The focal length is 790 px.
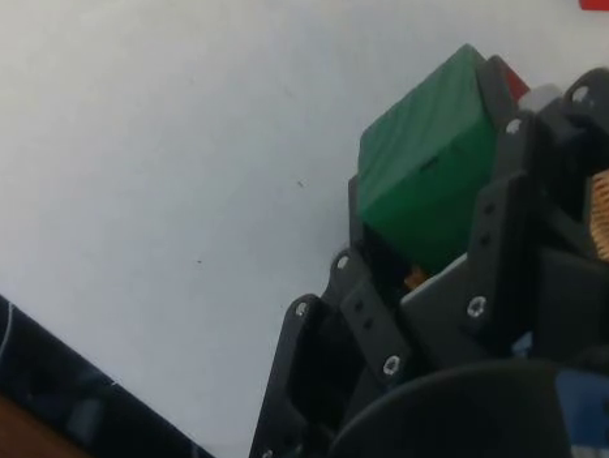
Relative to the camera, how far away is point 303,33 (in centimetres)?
44.8

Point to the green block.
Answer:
(427, 171)

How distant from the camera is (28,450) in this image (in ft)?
2.937

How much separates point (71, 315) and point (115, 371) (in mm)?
76

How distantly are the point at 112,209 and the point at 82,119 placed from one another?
0.250 feet

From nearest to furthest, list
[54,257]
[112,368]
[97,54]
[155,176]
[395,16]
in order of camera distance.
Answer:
[395,16] < [97,54] < [155,176] < [54,257] < [112,368]

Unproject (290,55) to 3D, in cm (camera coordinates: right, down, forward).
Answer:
(-0.8, -9.9, 45.9)

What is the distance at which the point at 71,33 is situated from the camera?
1.558ft

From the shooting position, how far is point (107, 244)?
59.5 centimetres

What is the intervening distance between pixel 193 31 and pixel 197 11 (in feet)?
0.045

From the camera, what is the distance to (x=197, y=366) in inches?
26.88

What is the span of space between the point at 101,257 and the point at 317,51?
253mm

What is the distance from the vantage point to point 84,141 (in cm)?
53.0

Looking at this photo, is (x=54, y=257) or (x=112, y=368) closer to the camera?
(x=54, y=257)

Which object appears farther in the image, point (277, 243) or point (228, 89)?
point (277, 243)

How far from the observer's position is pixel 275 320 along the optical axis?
622 mm

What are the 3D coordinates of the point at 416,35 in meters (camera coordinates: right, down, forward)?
(0.061, -0.106, 0.437)

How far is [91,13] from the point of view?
46.3 cm
